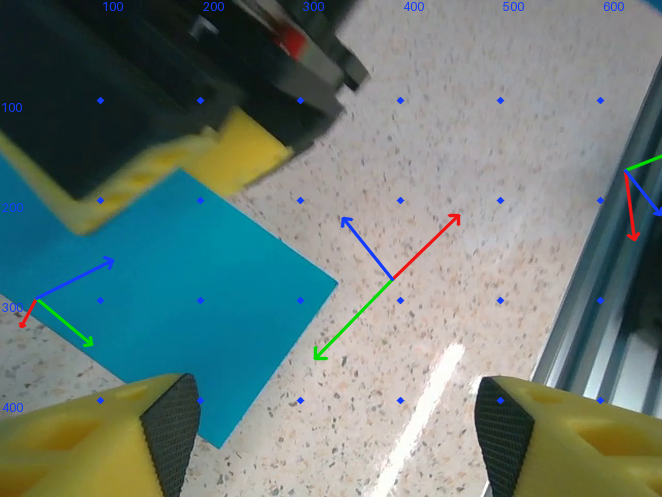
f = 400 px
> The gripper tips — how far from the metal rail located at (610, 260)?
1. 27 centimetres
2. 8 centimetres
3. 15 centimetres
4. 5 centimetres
1
